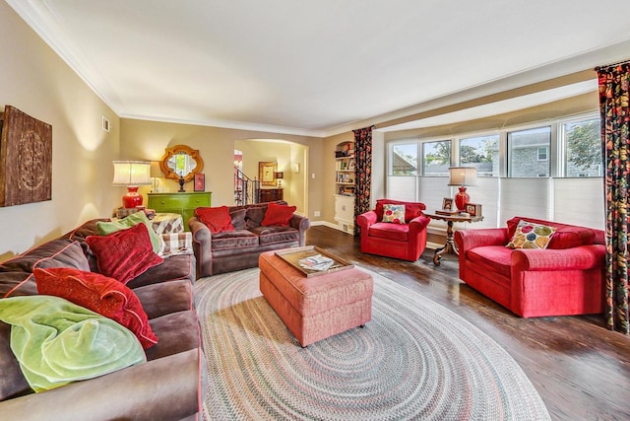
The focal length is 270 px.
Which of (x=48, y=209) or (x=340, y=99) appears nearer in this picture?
(x=48, y=209)

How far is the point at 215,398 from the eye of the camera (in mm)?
1521

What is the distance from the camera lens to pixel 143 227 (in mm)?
2312

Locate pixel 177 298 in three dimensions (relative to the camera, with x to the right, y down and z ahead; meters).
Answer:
(-0.90, 0.57, 1.76)

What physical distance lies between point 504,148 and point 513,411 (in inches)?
141

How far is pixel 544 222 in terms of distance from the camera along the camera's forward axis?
2996 mm

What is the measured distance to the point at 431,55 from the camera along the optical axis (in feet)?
8.56

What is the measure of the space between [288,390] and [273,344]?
1.50 ft

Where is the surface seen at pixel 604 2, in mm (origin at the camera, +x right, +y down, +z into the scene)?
(1977, -1416, 1837)

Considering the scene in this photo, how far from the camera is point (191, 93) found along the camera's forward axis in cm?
378

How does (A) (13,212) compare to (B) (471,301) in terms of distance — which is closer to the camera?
(A) (13,212)

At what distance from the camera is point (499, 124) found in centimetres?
391

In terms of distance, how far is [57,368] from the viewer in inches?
32.3

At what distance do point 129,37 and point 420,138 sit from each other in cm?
445

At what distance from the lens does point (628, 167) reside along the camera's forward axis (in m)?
2.27

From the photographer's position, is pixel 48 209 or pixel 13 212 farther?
pixel 48 209

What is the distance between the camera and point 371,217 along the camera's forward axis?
454cm

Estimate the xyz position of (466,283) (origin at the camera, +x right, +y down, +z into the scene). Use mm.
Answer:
(1762, 849, 3141)

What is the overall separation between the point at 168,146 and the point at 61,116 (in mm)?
2847

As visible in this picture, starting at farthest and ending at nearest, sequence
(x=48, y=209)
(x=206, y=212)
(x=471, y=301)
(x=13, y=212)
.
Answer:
(x=206, y=212) → (x=471, y=301) → (x=48, y=209) → (x=13, y=212)

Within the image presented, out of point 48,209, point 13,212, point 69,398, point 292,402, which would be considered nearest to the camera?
point 69,398

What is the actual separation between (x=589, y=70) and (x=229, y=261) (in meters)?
4.30

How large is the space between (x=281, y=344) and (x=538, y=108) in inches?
163
